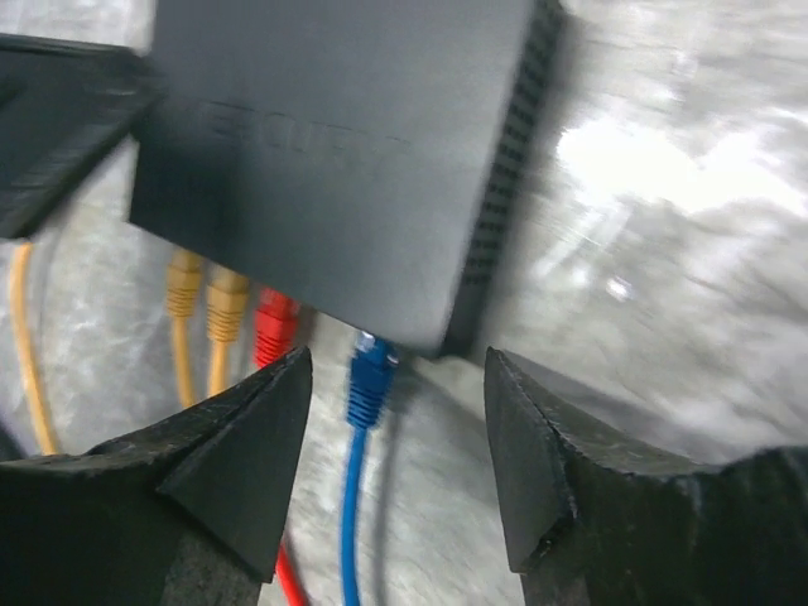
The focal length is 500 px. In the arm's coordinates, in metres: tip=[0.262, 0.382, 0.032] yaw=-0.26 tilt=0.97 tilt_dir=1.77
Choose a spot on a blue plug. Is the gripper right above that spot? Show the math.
Blue plug: pixel (370, 379)
Spot straight below the gripper: (427, 354)
Error right in the image ≈ -0.011 m
Error up in the image ≈ -0.006 m
Image right, in the arm's axes = (cos(yaw), sin(yaw)) = (cos(-0.26), sin(-0.26)) = (0.966, -0.257)
Image up, in the arm's axes = (-sin(yaw), cos(yaw)) = (0.257, 0.966)
Move = error right * image right + error up * image up = -0.011 * (0.966, -0.257) + (-0.006) * (0.257, 0.966) = (-0.012, -0.003) m
Goal = tip + move = (0.262, 0.382) + (-0.012, -0.003) = (0.250, 0.379) m
Distance to move = sqrt((-0.012)^2 + (-0.003)^2) = 0.012 m
Lined up (within 0.02 m)? 0.012 < 0.02, so yes
